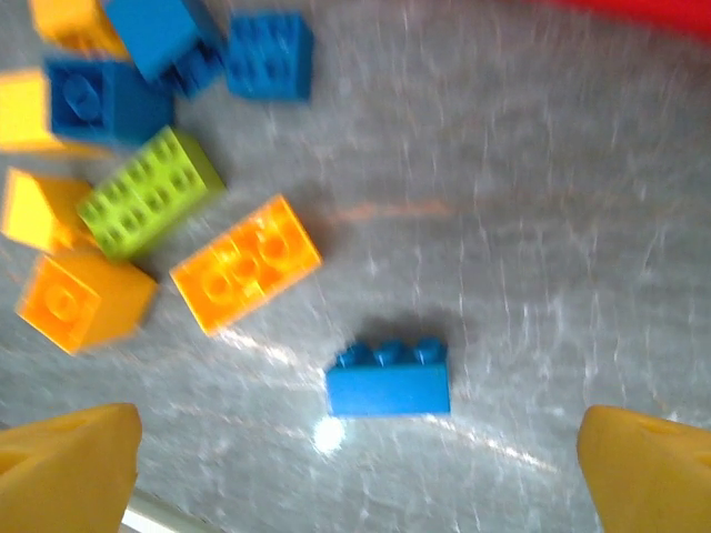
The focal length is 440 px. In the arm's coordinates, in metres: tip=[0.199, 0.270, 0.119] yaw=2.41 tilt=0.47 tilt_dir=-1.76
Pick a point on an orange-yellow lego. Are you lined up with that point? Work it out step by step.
Orange-yellow lego: pixel (264, 254)
Going straight down, the gripper lands at: (419, 333)
Offset right in the picture ≈ -0.063 m
Offset up in the picture ≈ 0.035 m
Picture right, in the arm's axes = (cos(yaw), sin(yaw)) = (cos(2.41), sin(2.41)) = (-0.744, 0.668)
Picture up, in the arm's axes = (-sin(yaw), cos(yaw)) = (-0.668, -0.744)
Move = offset right * picture right + offset up * picture up = -0.063 * (-0.744, 0.668) + 0.035 * (-0.668, -0.744) = (0.023, -0.068) m
Goal = tip + move = (0.199, 0.270) + (0.023, -0.068) = (0.222, 0.202) m
Distance to move = sqrt(0.023^2 + (-0.068)^2) = 0.072 m
Lined up (within 0.02 m)? 0.072 >= 0.02, so no
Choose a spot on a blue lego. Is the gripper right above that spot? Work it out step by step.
Blue lego: pixel (393, 380)
Going straight down, the gripper lands at: (419, 333)
Offset right in the picture ≈ -0.006 m
Offset up in the picture ≈ -0.012 m
Picture right, in the arm's axes = (cos(yaw), sin(yaw)) = (cos(2.41), sin(2.41)) = (-0.744, 0.668)
Picture up, in the arm's axes = (-sin(yaw), cos(yaw)) = (-0.668, -0.744)
Move = offset right * picture right + offset up * picture up = -0.006 * (-0.744, 0.668) + (-0.012) * (-0.668, -0.744) = (0.012, 0.005) m
Goal = tip + move = (0.199, 0.270) + (0.012, 0.005) = (0.211, 0.275) m
Distance to move = sqrt(0.012^2 + 0.005^2) = 0.013 m
Lined up (within 0.02 m)? 0.013 < 0.02, so yes
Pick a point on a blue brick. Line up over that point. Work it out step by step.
Blue brick: pixel (102, 102)
Going straight down, the gripper lands at: (419, 333)
Offset right in the picture ≈ -0.126 m
Offset up in the picture ≈ 0.097 m
Picture right, in the arm's axes = (cos(yaw), sin(yaw)) = (cos(2.41), sin(2.41)) = (-0.744, 0.668)
Picture up, in the arm's axes = (-sin(yaw), cos(yaw)) = (-0.668, -0.744)
Move = offset right * picture right + offset up * picture up = -0.126 * (-0.744, 0.668) + 0.097 * (-0.668, -0.744) = (0.029, -0.156) m
Goal = tip + move = (0.199, 0.270) + (0.029, -0.156) = (0.228, 0.114) m
Distance to move = sqrt(0.029^2 + (-0.156)^2) = 0.159 m
Already lined up (within 0.02 m)? 0.159 >= 0.02, so no
